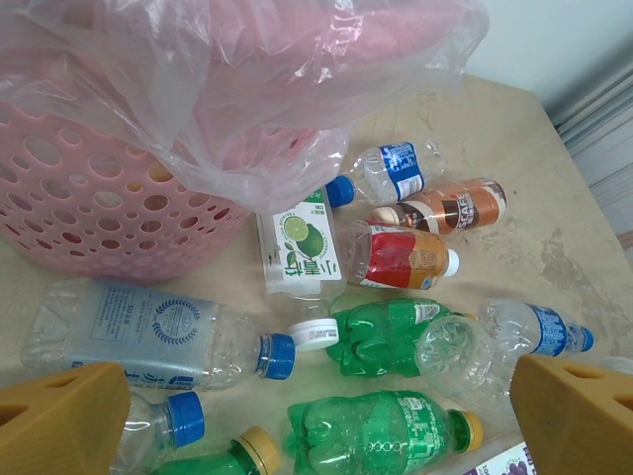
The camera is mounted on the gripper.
Along the image's vertical axis, the green bottle at pixel 379,332 is displaced from the lime-labelled bottle at pixel 394,432 in this direction: up.
Horizontal side of the fingertips where the green bottle at pixel 379,332 appears: right
In image terms, the vertical direction the lime-labelled bottle at pixel 394,432 must move to reach the white cap at pixel 317,333 is up.
Compared with the lime-labelled bottle at pixel 394,432, the jaws are further to the left in the image.
